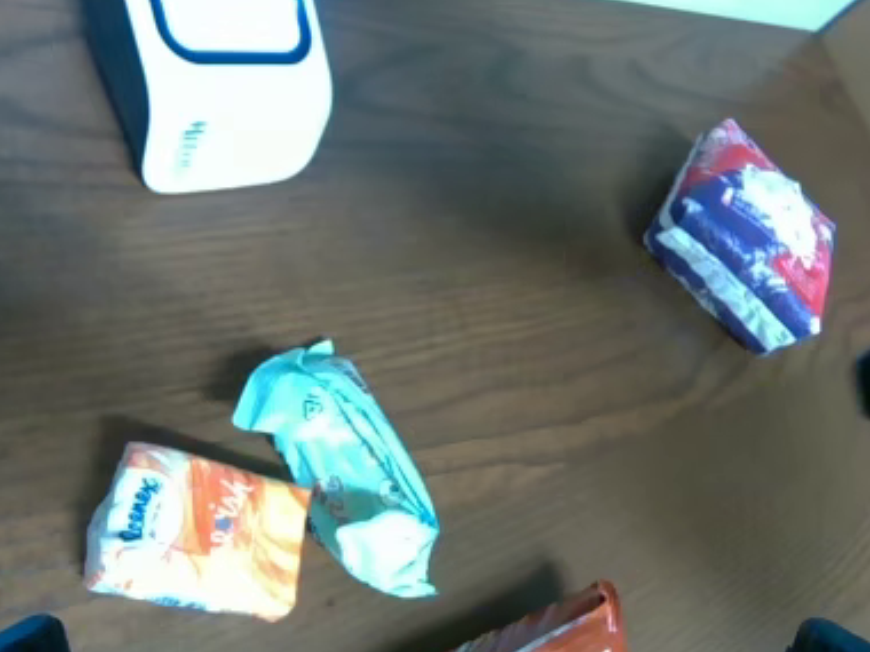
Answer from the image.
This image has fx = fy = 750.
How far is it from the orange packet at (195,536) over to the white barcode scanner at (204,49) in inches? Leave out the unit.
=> 7.8
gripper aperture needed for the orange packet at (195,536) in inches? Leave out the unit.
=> 3.0
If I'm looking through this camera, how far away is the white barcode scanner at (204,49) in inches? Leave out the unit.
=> 12.1
